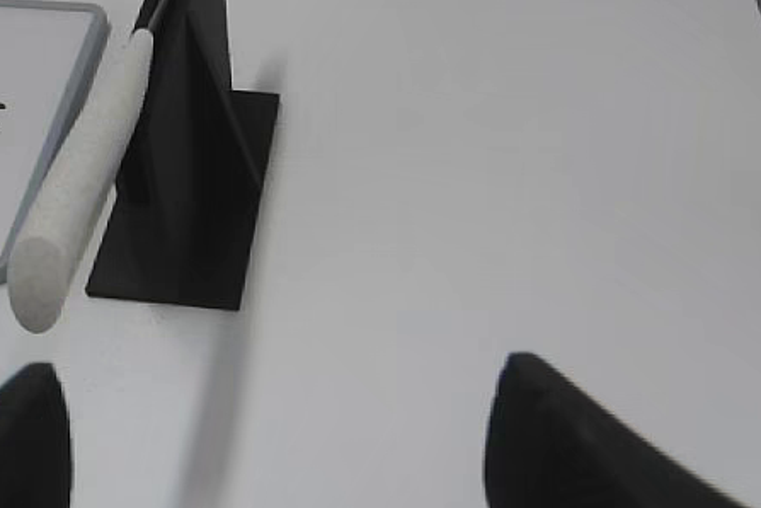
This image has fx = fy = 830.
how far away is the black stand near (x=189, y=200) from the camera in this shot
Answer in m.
0.407
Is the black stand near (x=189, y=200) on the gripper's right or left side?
left
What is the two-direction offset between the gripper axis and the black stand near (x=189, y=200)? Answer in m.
0.040 to the left and 0.072 down
